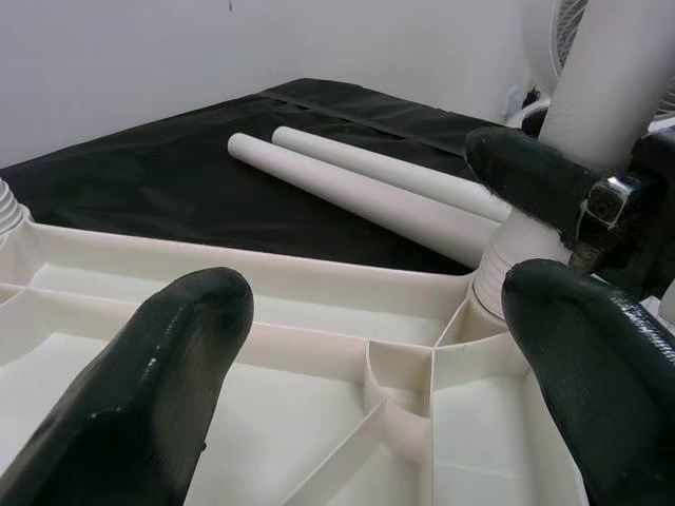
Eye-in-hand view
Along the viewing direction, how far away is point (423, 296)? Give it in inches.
Its depth is about 9.9 inches.
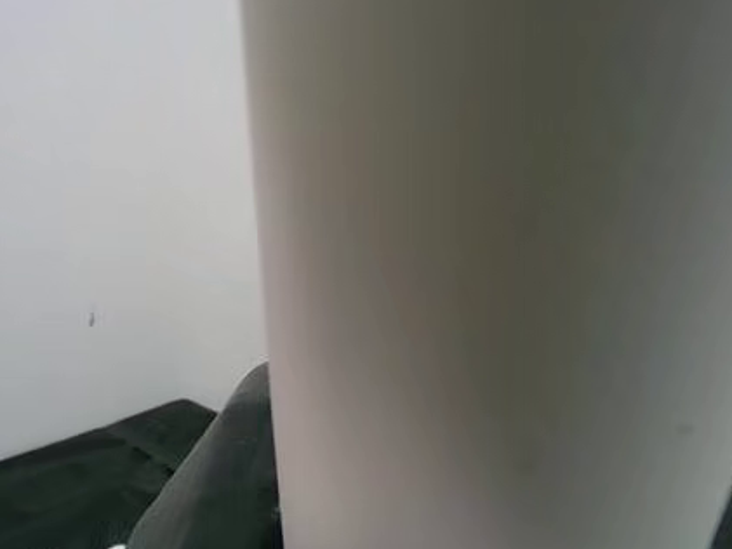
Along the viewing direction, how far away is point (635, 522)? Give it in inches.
Its depth is about 2.3 inches.
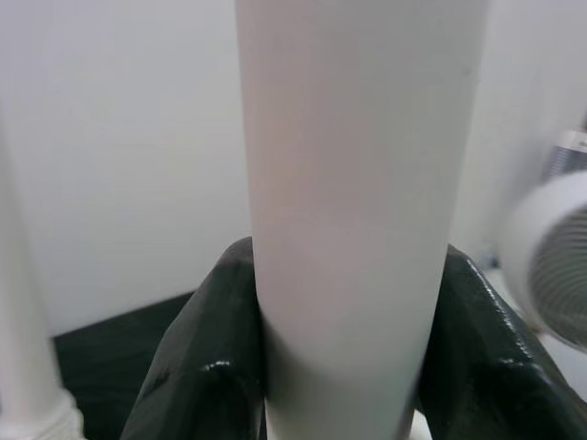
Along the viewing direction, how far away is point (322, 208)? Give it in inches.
Its depth is about 2.2 inches.
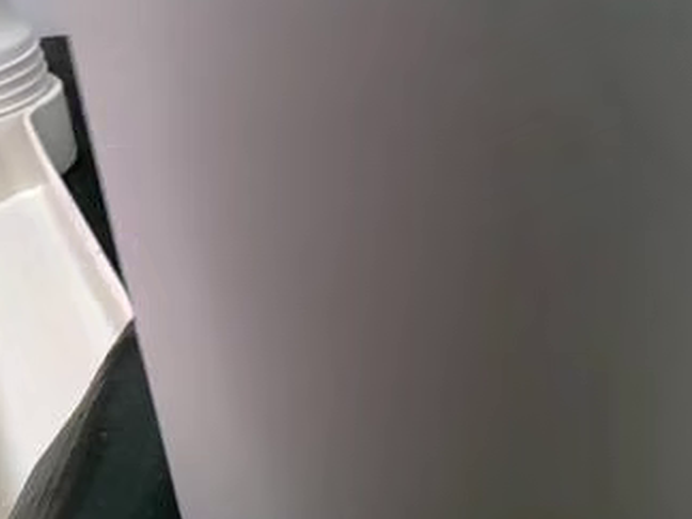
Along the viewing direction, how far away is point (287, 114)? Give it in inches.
Its depth is about 1.8 inches.
